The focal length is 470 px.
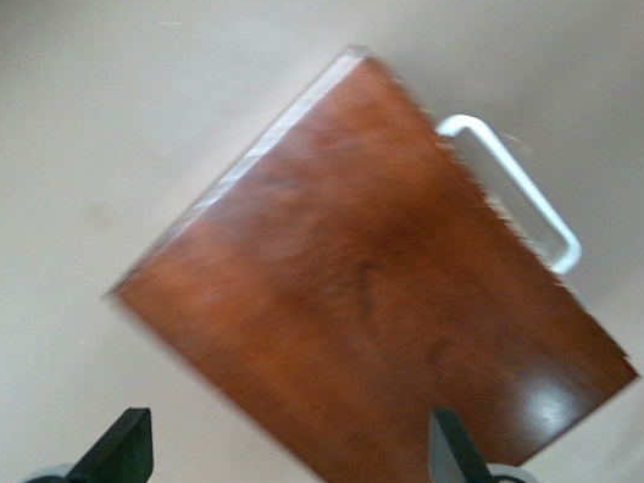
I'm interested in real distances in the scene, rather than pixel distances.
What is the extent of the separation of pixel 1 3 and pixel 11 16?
1.5 centimetres

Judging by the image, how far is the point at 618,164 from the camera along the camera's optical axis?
0.539 meters

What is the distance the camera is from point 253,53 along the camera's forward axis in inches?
19.83

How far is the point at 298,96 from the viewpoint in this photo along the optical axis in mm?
517

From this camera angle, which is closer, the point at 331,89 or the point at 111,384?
the point at 331,89

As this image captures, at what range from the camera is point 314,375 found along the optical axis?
0.371 metres

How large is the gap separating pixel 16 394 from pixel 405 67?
62.7 cm

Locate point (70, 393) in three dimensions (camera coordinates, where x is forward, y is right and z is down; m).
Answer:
(0.606, -0.325, 0.196)

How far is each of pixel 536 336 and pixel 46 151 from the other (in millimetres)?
531

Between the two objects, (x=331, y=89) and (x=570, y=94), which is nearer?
(x=331, y=89)

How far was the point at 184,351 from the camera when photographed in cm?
36.3

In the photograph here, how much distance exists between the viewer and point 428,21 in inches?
19.59

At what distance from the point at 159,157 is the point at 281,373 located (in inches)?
11.66

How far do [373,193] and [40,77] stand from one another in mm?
408

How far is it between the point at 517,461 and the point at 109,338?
0.476m

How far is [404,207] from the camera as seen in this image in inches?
13.33

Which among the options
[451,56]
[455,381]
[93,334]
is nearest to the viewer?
[455,381]

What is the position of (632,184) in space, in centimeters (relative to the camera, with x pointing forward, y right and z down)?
(54.6, 36.1, -6.6)

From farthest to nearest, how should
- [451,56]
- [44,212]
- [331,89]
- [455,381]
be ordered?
[44,212] → [451,56] → [455,381] → [331,89]

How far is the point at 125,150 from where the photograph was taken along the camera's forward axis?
1.732 feet

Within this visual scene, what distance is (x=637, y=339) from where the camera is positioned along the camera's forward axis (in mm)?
595

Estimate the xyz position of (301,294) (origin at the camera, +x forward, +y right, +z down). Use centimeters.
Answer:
(35.4, -1.5, 4.0)

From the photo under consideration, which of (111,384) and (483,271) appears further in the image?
(111,384)
